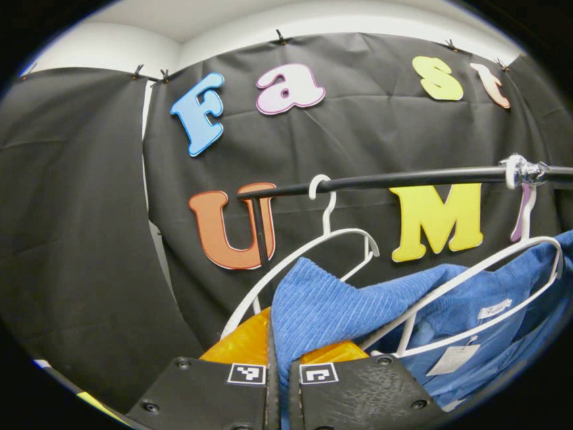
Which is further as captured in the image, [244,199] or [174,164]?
[174,164]

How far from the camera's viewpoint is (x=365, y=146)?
1.706 feet

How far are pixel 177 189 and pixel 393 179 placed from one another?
616mm

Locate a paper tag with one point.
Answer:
[453, 358]

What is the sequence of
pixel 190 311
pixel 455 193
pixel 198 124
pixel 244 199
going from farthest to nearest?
pixel 190 311 > pixel 198 124 > pixel 455 193 > pixel 244 199

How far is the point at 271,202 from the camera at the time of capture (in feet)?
1.880

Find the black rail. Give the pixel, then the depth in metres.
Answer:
(410, 178), 0.179 metres

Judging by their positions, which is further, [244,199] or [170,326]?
[170,326]

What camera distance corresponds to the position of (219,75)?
0.544 meters

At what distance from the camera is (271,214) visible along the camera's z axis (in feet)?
1.887

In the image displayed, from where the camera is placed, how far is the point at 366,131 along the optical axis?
51.2cm

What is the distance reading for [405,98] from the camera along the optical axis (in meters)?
0.474

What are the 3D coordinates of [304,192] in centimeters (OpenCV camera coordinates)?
(2.4, -3.4, 28.0)

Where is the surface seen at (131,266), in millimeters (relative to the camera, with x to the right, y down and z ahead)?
(-477, 178, 501)

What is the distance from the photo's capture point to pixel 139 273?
518 mm

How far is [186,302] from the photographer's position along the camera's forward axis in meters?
0.668

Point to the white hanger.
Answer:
(476, 285)

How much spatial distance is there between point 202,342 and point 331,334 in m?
0.918

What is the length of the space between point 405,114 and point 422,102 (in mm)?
92

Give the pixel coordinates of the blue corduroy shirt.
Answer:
(324, 307)

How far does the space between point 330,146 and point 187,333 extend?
34.16 inches
